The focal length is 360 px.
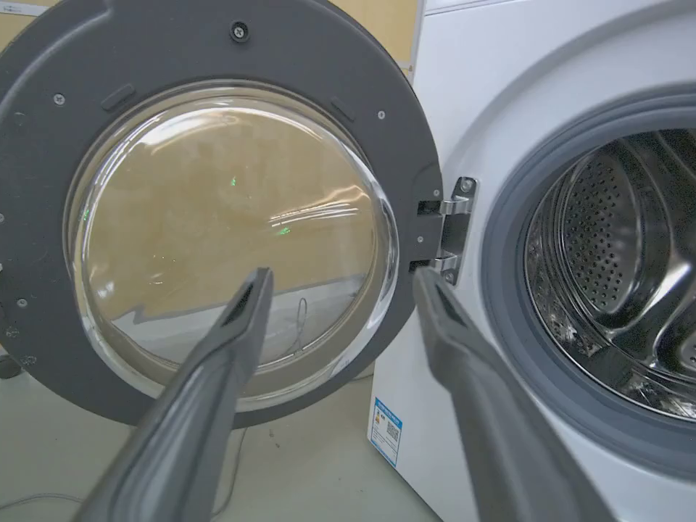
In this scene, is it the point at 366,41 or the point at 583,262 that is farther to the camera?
the point at 583,262

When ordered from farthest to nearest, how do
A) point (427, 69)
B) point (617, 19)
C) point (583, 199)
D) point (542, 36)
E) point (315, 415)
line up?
point (315, 415) → point (583, 199) → point (427, 69) → point (542, 36) → point (617, 19)

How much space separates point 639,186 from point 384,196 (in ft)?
1.69

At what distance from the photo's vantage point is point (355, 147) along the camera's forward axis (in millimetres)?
344

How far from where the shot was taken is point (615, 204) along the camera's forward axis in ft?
2.09

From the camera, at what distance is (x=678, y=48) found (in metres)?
0.27

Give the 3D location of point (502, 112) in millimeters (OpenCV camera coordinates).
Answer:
(169, -162, 392)

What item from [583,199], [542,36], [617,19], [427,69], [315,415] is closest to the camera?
[617,19]

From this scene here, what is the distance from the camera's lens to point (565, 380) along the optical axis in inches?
16.10

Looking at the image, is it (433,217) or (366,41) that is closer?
(366,41)

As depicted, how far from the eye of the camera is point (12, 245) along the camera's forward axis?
0.27 metres

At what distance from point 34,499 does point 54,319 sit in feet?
1.58

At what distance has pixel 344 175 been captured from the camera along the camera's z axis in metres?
0.34

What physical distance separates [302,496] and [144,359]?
1.450 ft

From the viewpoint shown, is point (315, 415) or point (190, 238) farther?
point (315, 415)

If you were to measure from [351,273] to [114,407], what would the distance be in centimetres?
28.1

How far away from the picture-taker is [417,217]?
0.41 m

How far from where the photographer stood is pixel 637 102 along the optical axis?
29.9cm

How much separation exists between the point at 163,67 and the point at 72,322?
23.7 cm

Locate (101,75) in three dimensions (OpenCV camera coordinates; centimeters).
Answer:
(-18.5, -14.0, 25.6)

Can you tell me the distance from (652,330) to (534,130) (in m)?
0.49

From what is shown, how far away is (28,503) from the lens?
53.5 centimetres

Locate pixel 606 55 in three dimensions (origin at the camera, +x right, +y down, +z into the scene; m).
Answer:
(0.227, -0.181, 0.309)
